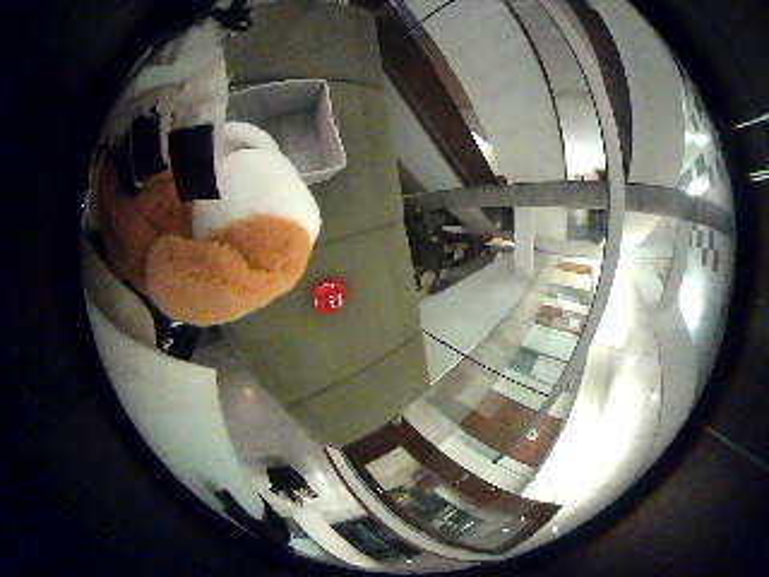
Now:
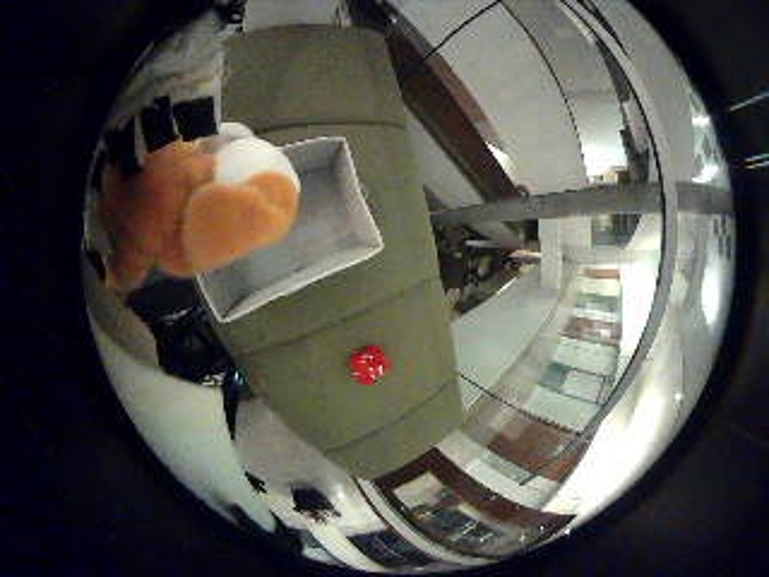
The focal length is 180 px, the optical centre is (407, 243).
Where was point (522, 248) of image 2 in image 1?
[498, 236]
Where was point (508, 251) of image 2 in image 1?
[484, 239]
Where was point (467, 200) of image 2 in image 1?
[446, 183]
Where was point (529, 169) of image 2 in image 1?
[510, 159]
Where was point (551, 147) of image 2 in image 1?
[532, 139]
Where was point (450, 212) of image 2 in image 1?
[429, 195]
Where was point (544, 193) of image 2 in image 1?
[521, 182]
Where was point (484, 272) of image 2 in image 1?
[459, 257]
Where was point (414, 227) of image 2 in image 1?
[381, 172]
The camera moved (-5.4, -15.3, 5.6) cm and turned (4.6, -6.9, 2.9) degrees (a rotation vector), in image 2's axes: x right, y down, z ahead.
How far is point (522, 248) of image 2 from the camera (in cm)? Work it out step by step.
Match in image 1: (498, 236)
Lens distortion: too large to triangulate
Depth by eye ≈ 621.6 cm
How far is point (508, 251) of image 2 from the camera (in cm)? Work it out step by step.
Match in image 1: (484, 239)
Lens distortion: too large to triangulate
Depth by eye ≈ 661.8 cm
